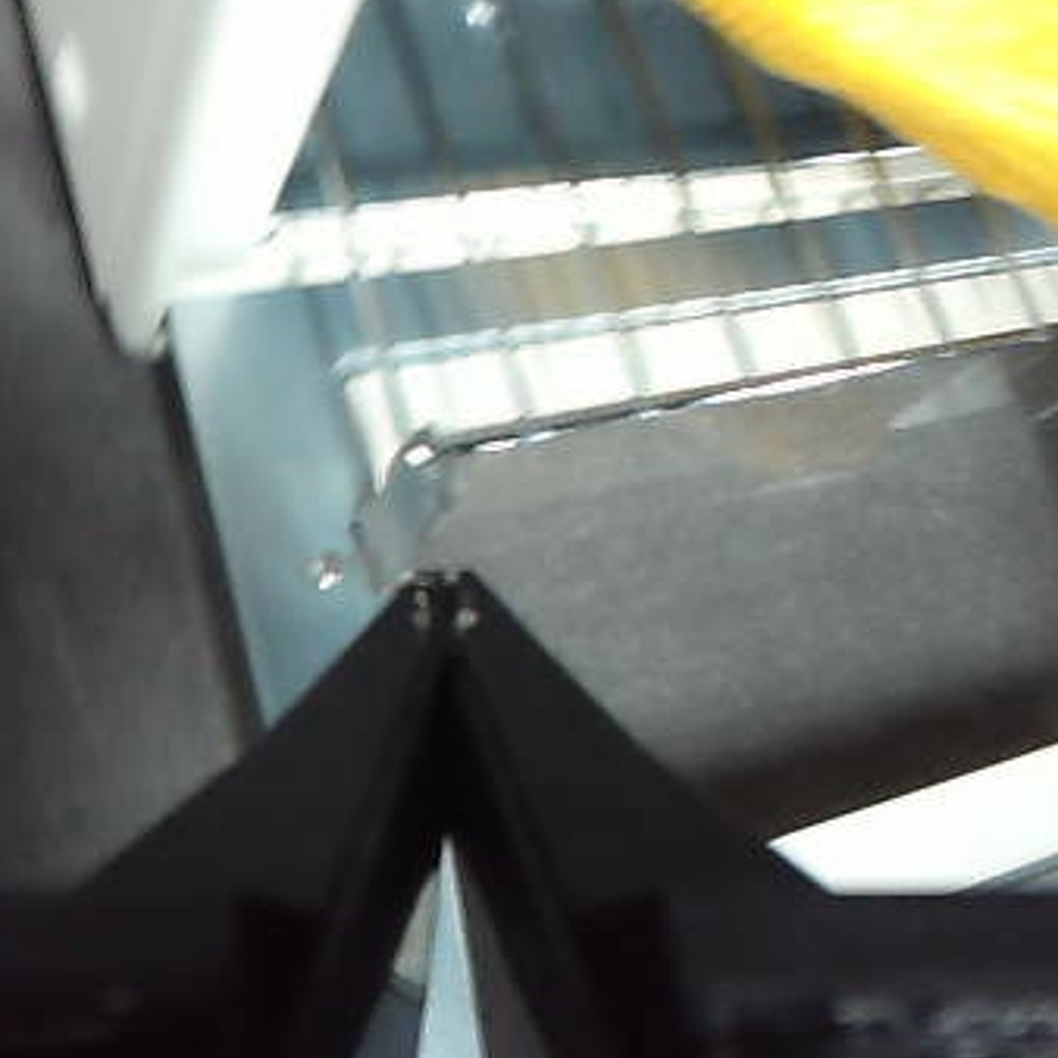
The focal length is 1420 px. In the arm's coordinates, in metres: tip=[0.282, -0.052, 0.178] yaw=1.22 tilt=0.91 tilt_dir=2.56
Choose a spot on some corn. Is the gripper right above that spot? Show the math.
Corn: pixel (956, 48)
Spot straight below the gripper: (195, 934)
Error right in the image ~ 0.097 m
Error up in the image ~ 0.122 m
Image right, in the arm's axes = (cos(yaw), sin(yaw)) = (cos(1.22), sin(1.22)) = (0.344, 0.939)
Image up, in the arm's axes = (-sin(yaw), cos(yaw)) = (-0.939, 0.344)
Move = error right * image right + error up * image up = 0.097 * (0.344, 0.939) + 0.122 * (-0.939, 0.344) = (-0.081, 0.133) m
Goal = tip + move = (0.282, -0.052) + (-0.081, 0.133) = (0.201, 0.081) m
Length of the move = sqrt((-0.081)**2 + 0.133**2) = 0.156 m
Lined up (within 0.02 m)? 0.156 >= 0.02, so no
